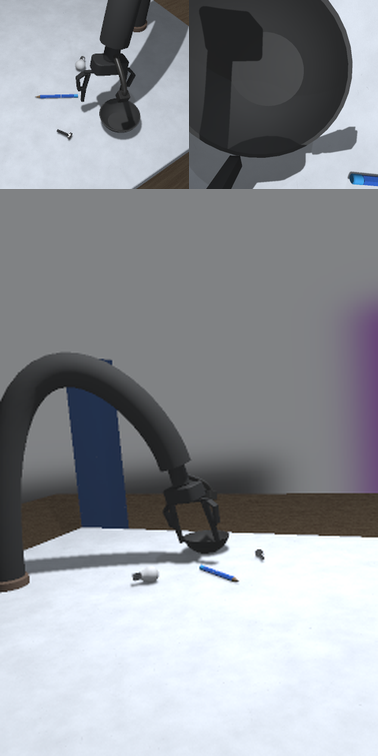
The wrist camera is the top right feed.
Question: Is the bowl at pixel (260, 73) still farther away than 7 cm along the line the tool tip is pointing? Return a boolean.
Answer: False

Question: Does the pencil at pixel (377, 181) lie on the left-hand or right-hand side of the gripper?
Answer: Right.

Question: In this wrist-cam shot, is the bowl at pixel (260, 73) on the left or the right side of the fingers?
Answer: Left.

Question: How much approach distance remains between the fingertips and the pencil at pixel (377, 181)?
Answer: 4 cm.

